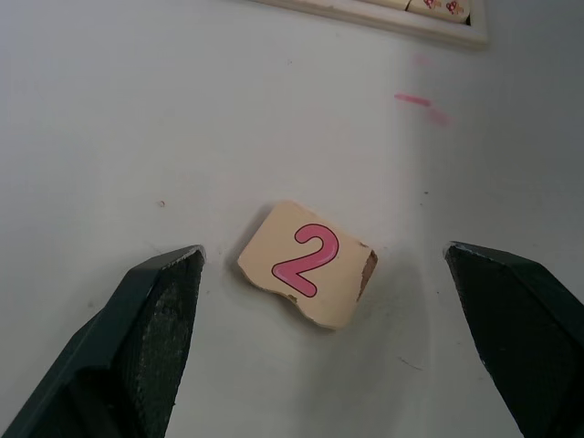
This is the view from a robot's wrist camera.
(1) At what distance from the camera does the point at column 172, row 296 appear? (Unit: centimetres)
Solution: Approximately 7.7cm.
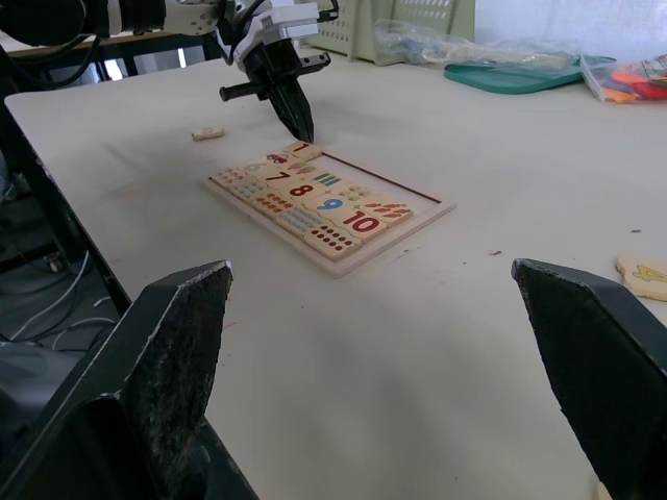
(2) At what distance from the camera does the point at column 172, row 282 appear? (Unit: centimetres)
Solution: Approximately 7.8cm.
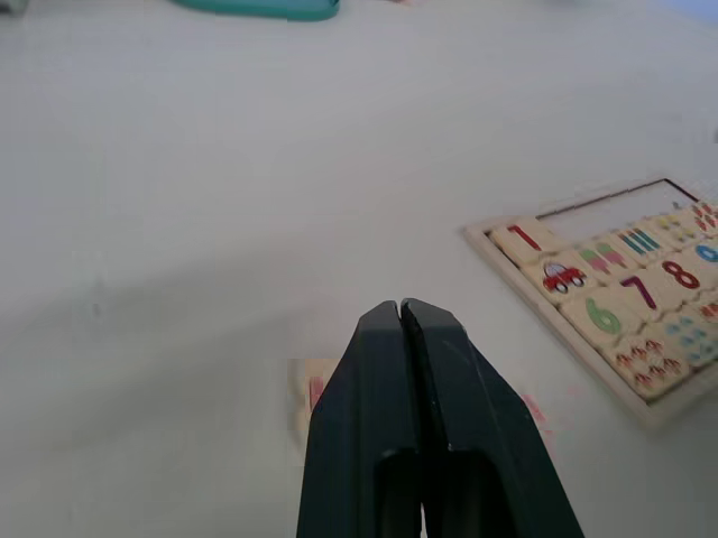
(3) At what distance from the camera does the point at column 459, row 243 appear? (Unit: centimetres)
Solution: Approximately 23.9cm.
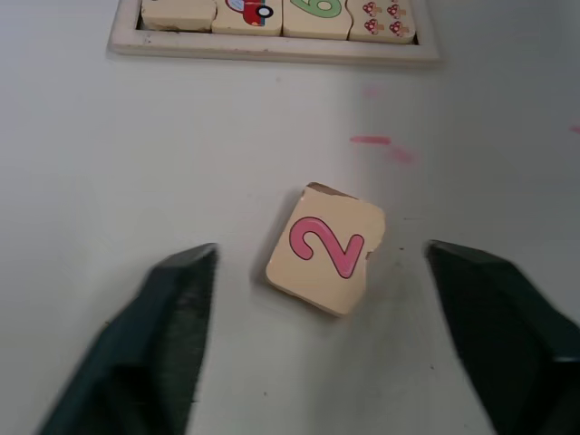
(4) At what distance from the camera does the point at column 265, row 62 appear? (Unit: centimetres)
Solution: Approximately 13.7cm.
